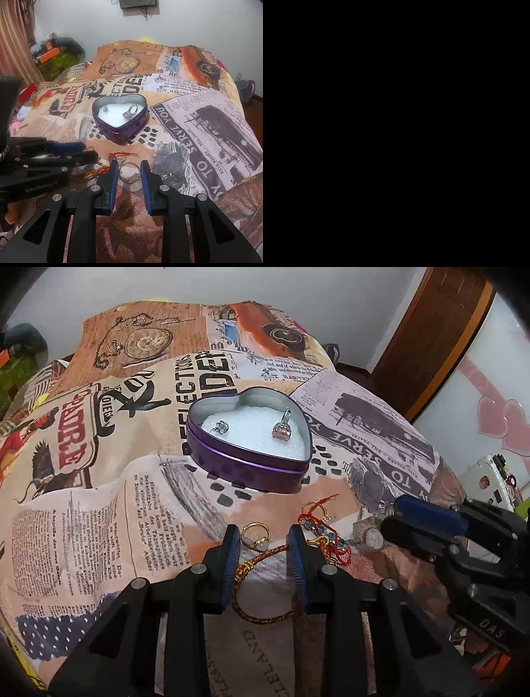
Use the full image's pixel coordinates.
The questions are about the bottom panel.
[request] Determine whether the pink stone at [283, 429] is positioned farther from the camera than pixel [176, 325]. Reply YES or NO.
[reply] NO
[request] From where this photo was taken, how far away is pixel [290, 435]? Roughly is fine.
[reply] 16 cm
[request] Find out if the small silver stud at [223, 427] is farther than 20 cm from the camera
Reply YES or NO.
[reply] NO
